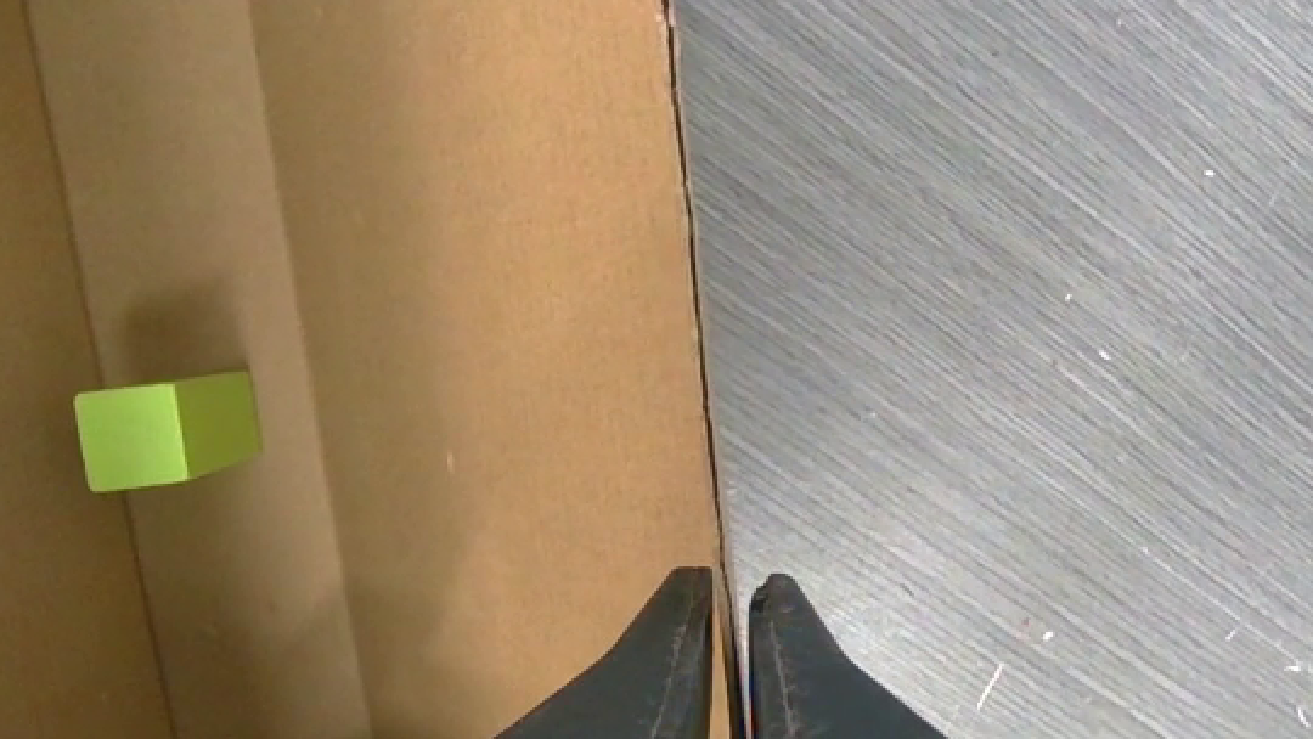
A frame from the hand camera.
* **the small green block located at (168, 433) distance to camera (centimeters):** 26.1
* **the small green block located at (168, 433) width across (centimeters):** 2.5
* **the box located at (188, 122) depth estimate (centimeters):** 27.6
